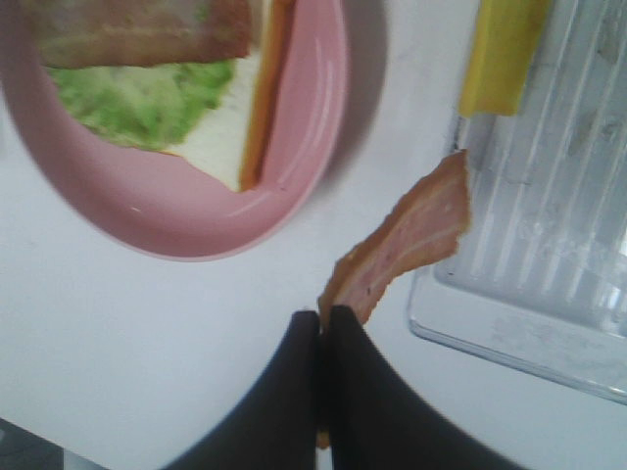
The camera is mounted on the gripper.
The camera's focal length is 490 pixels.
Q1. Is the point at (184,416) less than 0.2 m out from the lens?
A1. no

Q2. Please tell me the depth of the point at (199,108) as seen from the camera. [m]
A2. 0.244 m

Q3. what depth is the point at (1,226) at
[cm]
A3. 35.4 cm

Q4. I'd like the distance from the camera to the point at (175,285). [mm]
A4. 315 mm

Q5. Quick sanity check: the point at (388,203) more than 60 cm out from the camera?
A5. no

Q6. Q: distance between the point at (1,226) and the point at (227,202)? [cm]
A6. 19.1 cm

